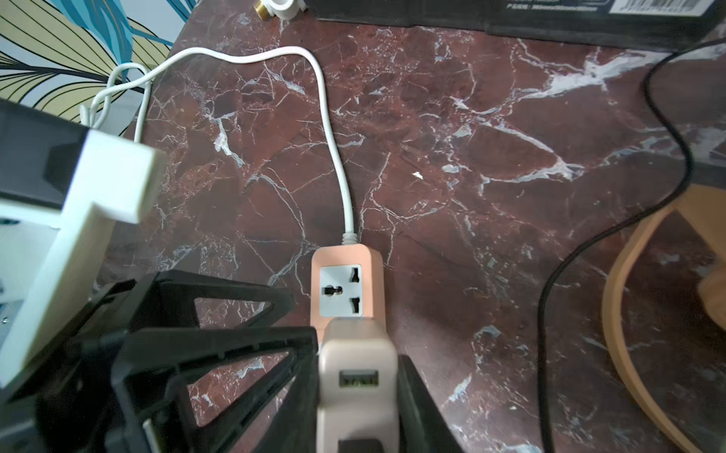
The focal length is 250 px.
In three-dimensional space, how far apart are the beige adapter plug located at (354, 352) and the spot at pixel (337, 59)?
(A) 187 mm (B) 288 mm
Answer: B
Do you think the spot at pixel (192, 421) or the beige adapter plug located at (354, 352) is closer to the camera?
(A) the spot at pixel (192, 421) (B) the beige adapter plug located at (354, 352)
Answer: B
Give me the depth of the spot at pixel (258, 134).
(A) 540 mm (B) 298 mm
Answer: B
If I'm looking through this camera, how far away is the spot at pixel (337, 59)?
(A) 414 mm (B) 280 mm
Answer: B
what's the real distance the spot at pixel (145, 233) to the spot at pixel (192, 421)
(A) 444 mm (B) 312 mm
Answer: B
